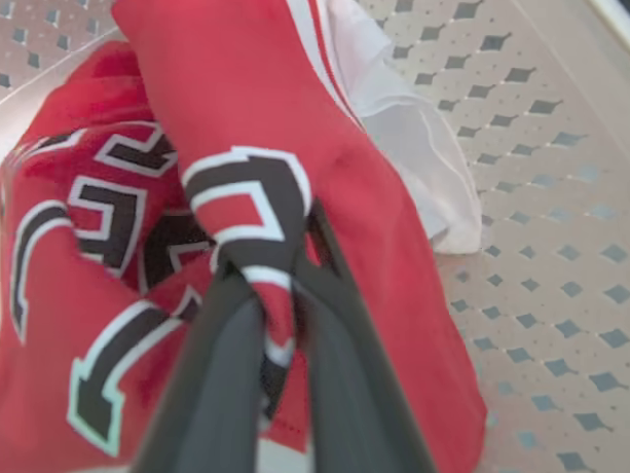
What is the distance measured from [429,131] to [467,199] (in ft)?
0.104

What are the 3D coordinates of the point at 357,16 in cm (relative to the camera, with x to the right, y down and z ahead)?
(1.4, -7.3, 16.3)

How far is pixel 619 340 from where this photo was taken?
0.176 metres

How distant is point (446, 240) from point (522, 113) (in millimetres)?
58

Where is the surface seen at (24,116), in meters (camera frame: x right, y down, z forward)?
(-0.098, -0.040, 0.157)

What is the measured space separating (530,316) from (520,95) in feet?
0.284

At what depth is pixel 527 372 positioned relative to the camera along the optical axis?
0.649 feet

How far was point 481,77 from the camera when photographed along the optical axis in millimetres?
164

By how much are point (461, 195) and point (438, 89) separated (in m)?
0.044

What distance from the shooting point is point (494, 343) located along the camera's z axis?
0.212m

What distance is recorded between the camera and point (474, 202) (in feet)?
0.662

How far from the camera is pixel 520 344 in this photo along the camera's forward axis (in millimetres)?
203

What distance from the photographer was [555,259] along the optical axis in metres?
0.195

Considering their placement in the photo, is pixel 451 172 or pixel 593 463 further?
pixel 451 172

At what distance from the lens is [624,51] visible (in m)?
0.131

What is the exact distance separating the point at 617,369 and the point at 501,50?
4.28 inches

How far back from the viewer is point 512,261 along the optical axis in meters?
0.209

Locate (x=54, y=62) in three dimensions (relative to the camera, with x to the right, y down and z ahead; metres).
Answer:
(-0.085, -0.057, 0.152)
